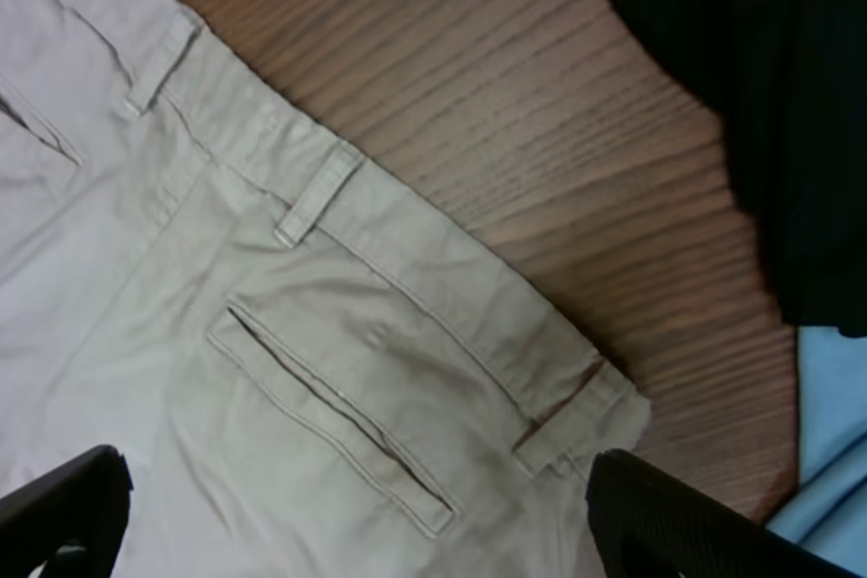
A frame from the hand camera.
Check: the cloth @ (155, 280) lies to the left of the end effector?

yes

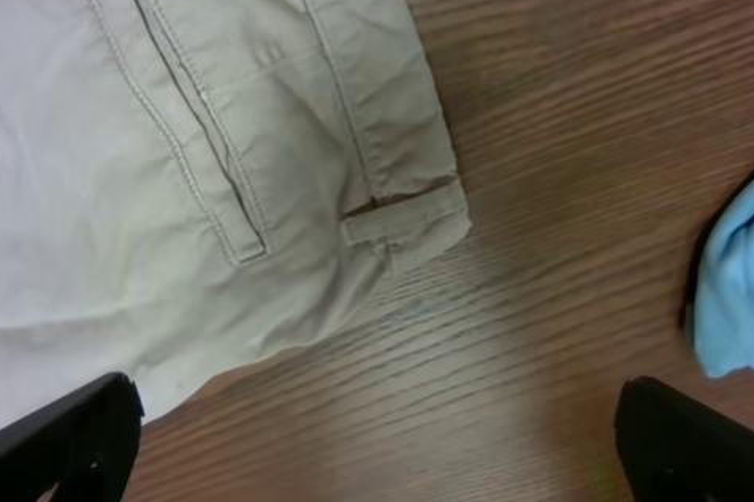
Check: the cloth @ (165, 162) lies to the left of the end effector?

yes

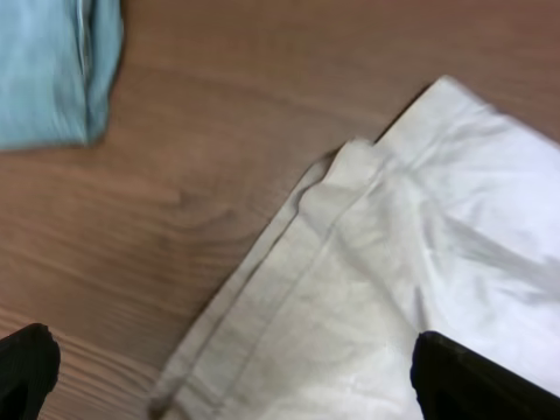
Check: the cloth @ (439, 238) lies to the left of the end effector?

no

